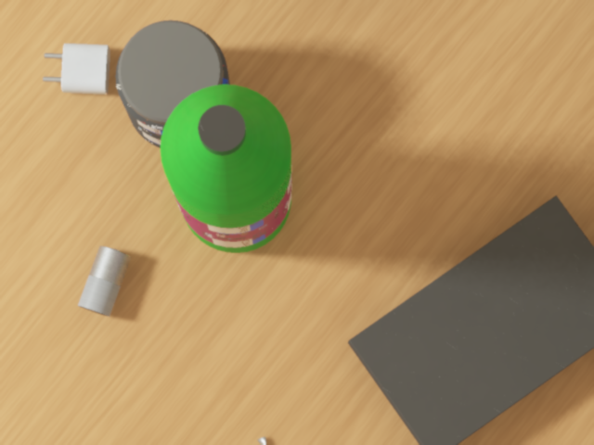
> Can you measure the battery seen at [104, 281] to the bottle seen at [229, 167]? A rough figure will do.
0.3 m.
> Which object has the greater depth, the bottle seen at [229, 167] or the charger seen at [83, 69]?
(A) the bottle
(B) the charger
B
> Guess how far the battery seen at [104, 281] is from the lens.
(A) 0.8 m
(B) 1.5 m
B
